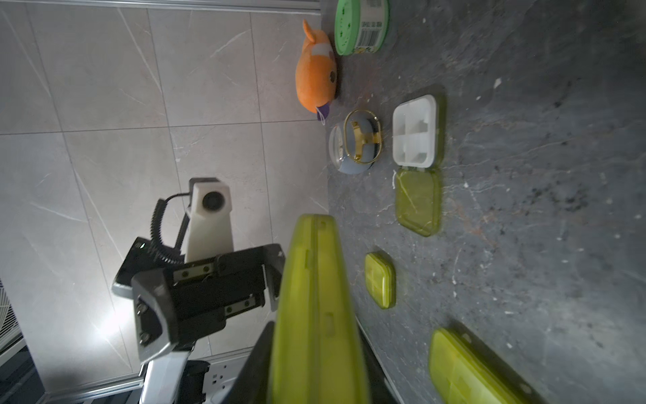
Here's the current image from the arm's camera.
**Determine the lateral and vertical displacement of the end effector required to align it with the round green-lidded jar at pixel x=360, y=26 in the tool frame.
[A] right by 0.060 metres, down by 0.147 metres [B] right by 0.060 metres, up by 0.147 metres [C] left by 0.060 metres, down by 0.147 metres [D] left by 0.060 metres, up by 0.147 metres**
B

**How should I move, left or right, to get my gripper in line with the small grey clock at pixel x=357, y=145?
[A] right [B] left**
A

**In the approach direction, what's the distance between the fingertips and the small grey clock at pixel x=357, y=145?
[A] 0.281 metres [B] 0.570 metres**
A

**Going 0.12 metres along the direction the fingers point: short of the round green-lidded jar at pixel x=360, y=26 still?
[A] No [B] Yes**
B

